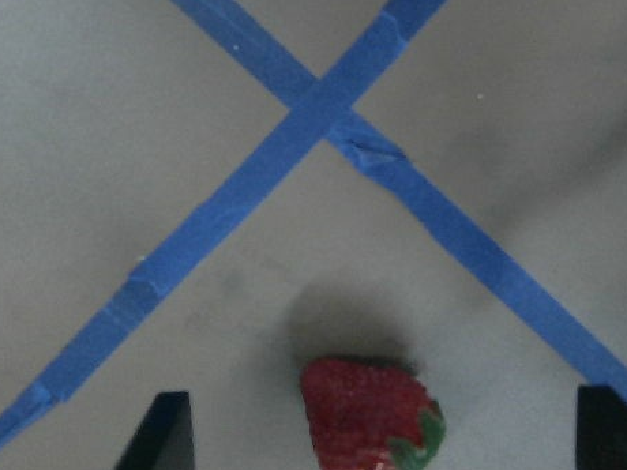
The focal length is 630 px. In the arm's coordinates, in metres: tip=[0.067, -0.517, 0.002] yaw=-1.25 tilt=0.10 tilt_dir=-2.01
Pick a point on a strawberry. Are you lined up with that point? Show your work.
Strawberry: pixel (376, 425)
Spot straight below the gripper: (379, 402)
Offset right in the image: about -0.003 m
Offset up in the image: about 0.004 m
Image right, in the arm's axes = (cos(yaw), sin(yaw)) = (cos(-1.25), sin(-1.25)) = (0.315, -0.949)
Image up, in the arm's axes = (-sin(yaw), cos(yaw)) = (0.949, 0.315)
Move = offset right * image right + offset up * image up = -0.003 * (0.315, -0.949) + 0.004 * (0.949, 0.315) = (0.003, 0.004) m
Target = tip + move = (0.067, -0.517) + (0.003, 0.004) = (0.070, -0.513) m
Distance to move = sqrt(0.003^2 + 0.004^2) = 0.005 m
Lined up (within 0.02 m)? 0.005 < 0.02, so yes
